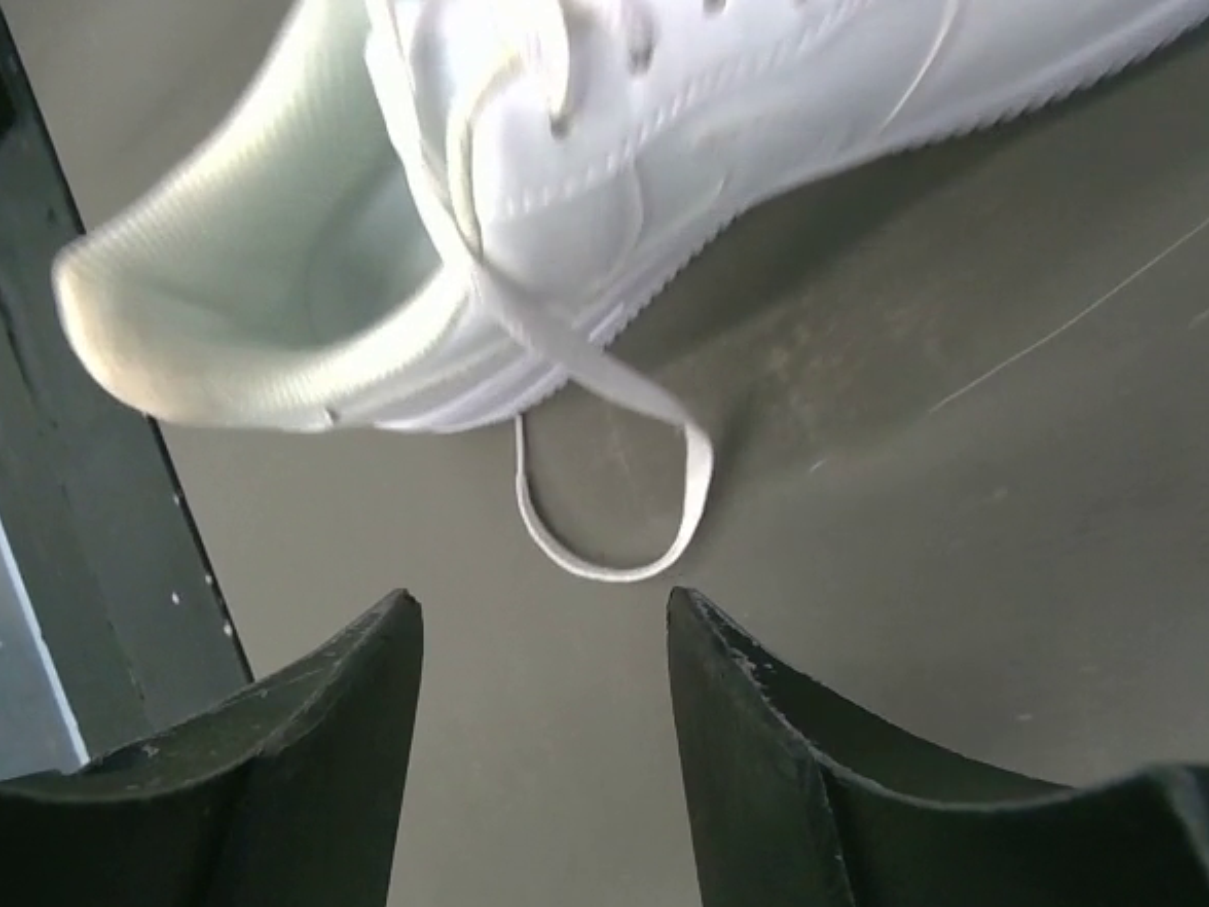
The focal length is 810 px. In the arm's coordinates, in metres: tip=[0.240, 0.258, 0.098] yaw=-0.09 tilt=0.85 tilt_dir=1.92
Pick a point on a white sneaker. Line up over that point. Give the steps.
White sneaker: pixel (410, 262)
Going straight down, the gripper lands at: (679, 538)
Gap right in the image ≈ -0.068 m
Gap up in the image ≈ 0.075 m
Image right, in the arm's axes = (cos(yaw), sin(yaw)) = (cos(-0.09), sin(-0.09)) = (0.996, -0.090)
Image up, in the arm's axes = (-sin(yaw), cos(yaw)) = (0.090, 0.996)
Move = gap right * image right + gap up * image up = -0.068 * (0.996, -0.090) + 0.075 * (0.090, 0.996) = (-0.061, 0.081) m
Target = tip + move = (0.240, 0.258) + (-0.061, 0.081) = (0.179, 0.339) m
Length of the move = sqrt((-0.061)^2 + 0.081^2) = 0.101 m
Lined up already (within 0.02 m)? 0.101 >= 0.02, so no
